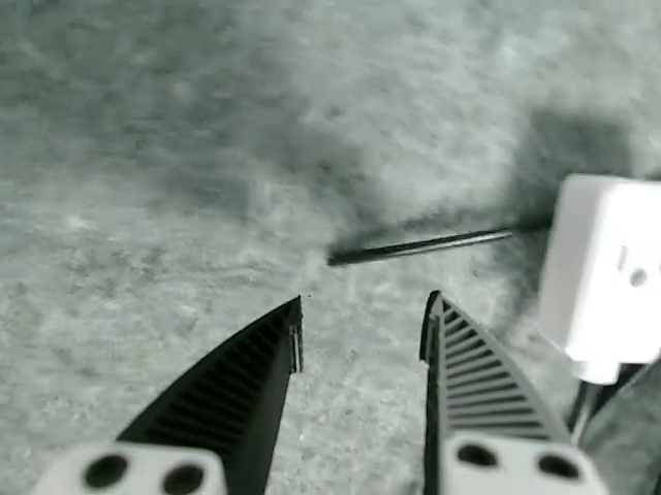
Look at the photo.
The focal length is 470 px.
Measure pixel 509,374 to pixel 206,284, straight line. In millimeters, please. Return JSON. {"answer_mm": 93}
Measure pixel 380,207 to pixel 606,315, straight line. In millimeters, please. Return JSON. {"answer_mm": 67}
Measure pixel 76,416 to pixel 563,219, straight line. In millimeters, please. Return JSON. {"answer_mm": 170}
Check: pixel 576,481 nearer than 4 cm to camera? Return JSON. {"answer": false}
